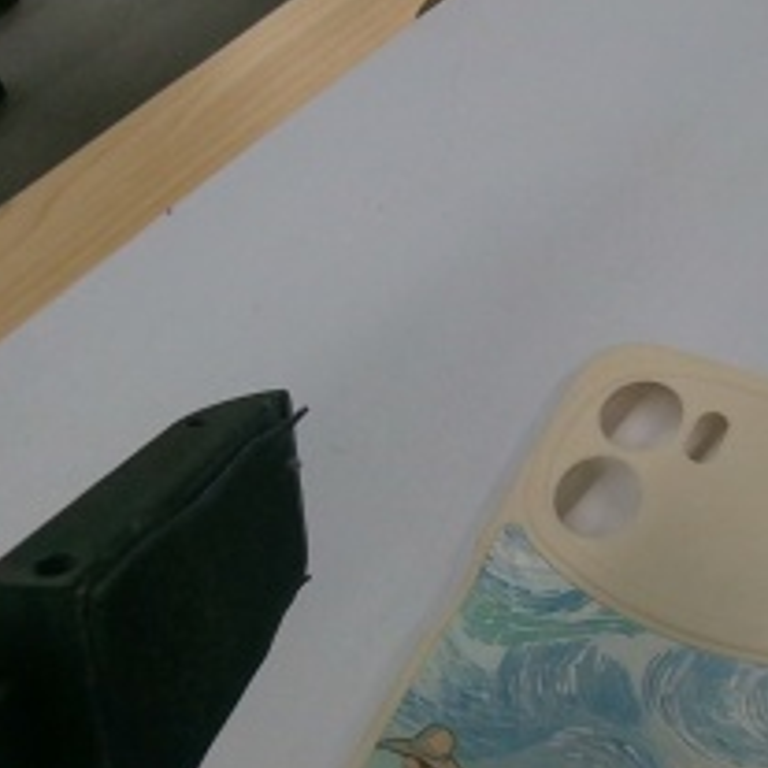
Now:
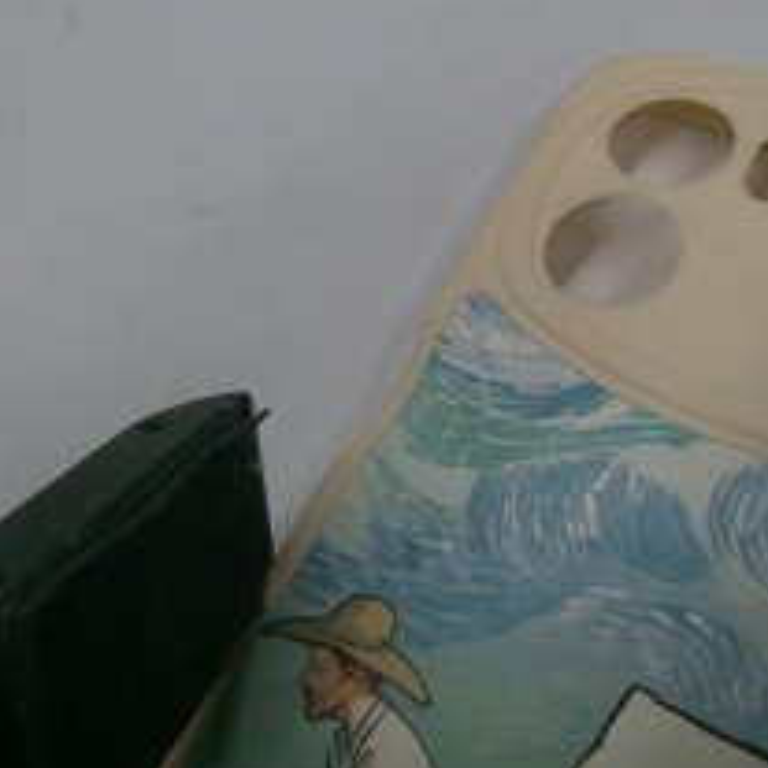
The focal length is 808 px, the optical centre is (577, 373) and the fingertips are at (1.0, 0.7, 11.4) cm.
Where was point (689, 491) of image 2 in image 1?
[633, 665]
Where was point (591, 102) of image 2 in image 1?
[592, 382]
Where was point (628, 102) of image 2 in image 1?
[616, 383]
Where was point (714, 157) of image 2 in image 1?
[669, 425]
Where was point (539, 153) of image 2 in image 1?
[554, 422]
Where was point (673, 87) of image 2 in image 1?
[646, 372]
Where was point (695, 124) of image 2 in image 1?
[660, 397]
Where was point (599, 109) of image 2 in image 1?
[596, 388]
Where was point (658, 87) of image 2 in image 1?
[636, 372]
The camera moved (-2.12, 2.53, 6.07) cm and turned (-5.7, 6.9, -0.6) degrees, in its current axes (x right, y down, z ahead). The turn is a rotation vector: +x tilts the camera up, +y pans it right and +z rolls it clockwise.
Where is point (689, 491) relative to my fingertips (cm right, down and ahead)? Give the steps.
In image 1: (633, 665)
Lens distortion: small
With the camera's turn undone = (633, 665) rotated by (5.7, -6.9, 0.6) degrees = (533, 577)
Shift in x = 533 - 689 = -156 px
Pixels from centre = 533 - 577 = -44 px
Depth = (focal length * move right - pixels from centre * move ahead) / shift = (808 * (-2.12) - (-44) * 6.07) / (-156) = (-1712.96 - (-267.08)) / (-156) = -1445.88 / (-156) = 9.3 cm
Right of the camera = (x - centre x) * depth / focal length = (689 - 577) * 9.3 / 808 = 1.3 cm
Down from the camera = (y - centre y) * depth / focal length = (491 - 373) * 9.3 / 808 = 1.4 cm
From the fingertips = (right, down, depth) - fingertips = (1.3, 1.4, 9.3) - (1.0, 0.7, 11.4) = (0.3, 0.7, -2.1) cm
Would closing now pinch that exact spot? yes
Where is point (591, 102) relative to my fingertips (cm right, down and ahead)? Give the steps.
In image 1: (592, 382)
Lens distortion: small
With the camera's turn undone = (592, 382) rotated by (5.7, -6.9, 0.6) degrees = (495, 301)
Shift in y = 301 - 102 = 199 px
Pixels from centre = 301 - 373 = -72 px
Depth = (focal length * move down - pixels from centre * move ahead) / shift = (808 * 2.53 - (-72) * 6.07) / 199 = (2044.24 - (-437.04)) / 199 = 2481.28 / 199 = 12.5 cm
Right of the camera = (x - centre x) * depth / focal length = (591 - 577) * 12.5 / 808 = 0.2 cm
Down from the camera = (y - centre y) * depth / focal length = (102 - 373) * 12.5 / 808 = -4.2 cm
From the fingertips = (right, down, depth) - fingertips = (0.2, -4.2, 12.5) - (1.0, 0.7, 11.4) = (-0.8, -4.9, 1.1) cm
Would closing now pinch that exact spot? no
